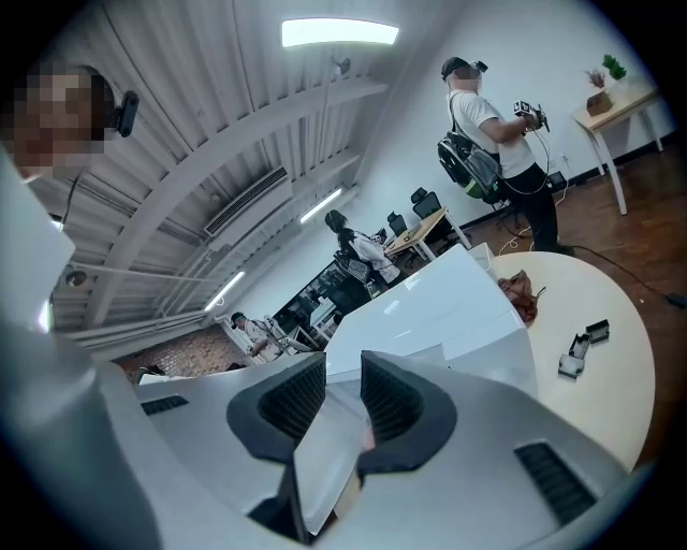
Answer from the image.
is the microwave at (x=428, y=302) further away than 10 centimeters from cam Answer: yes
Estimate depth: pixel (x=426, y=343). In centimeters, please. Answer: about 20.4 centimeters
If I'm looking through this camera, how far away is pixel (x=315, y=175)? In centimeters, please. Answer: about 299.4 centimeters
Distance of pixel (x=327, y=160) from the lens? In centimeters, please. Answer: about 305.0 centimeters
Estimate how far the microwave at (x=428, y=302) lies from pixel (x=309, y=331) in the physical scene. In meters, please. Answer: about 3.806 meters
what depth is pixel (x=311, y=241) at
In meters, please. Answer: about 4.101 meters
